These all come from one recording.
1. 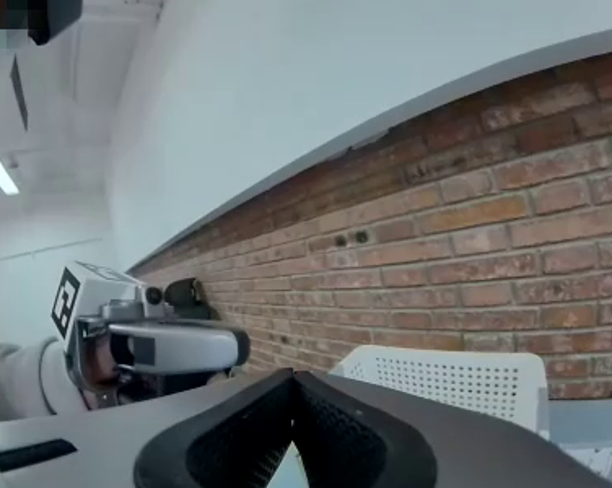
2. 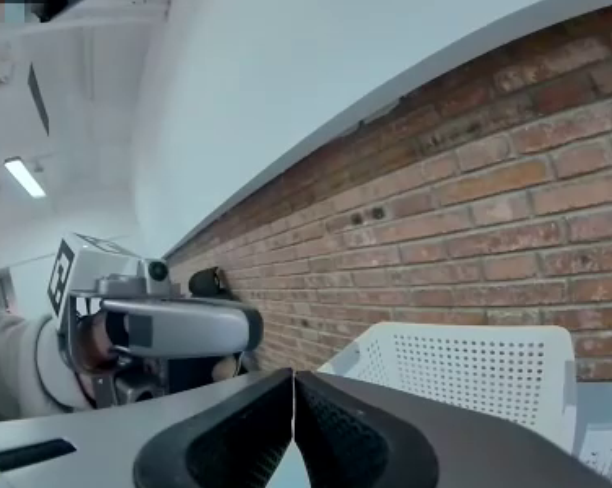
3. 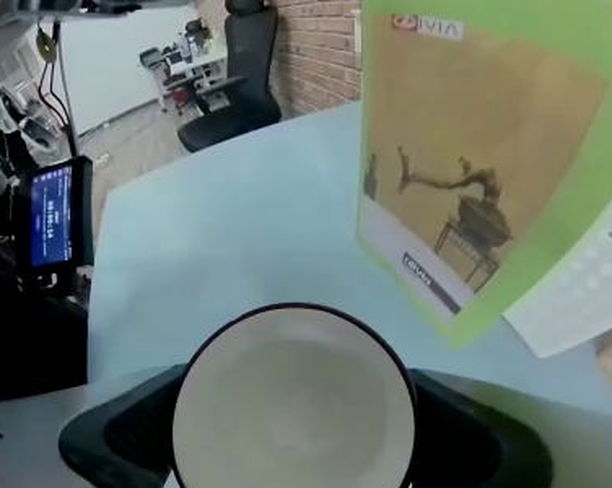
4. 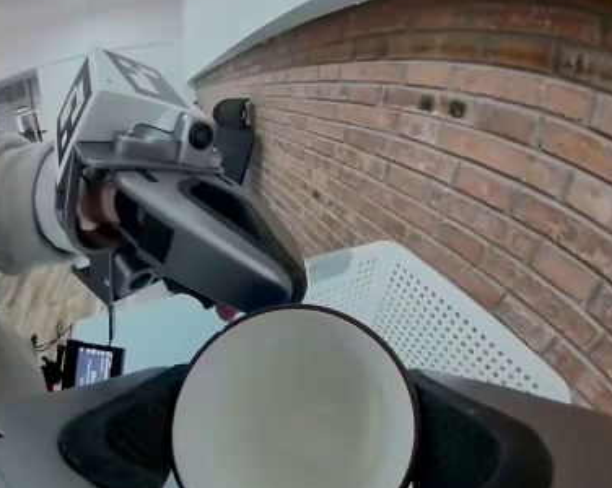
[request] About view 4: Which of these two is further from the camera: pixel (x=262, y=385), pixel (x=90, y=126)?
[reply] pixel (x=90, y=126)
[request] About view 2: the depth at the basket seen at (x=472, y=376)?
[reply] 0.371 meters
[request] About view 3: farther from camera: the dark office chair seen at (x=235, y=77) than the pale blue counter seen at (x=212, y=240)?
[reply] yes
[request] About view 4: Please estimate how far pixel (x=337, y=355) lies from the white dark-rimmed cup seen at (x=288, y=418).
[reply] 0.023 meters
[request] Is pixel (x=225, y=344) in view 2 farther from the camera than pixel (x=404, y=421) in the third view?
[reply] yes
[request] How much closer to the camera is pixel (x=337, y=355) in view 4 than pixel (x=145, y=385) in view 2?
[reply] 0.077 meters
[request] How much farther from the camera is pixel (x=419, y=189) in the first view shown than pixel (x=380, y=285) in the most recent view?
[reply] 0.082 meters
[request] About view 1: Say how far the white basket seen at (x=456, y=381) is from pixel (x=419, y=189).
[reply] 0.412 meters
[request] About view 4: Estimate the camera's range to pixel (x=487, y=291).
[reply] 0.418 meters
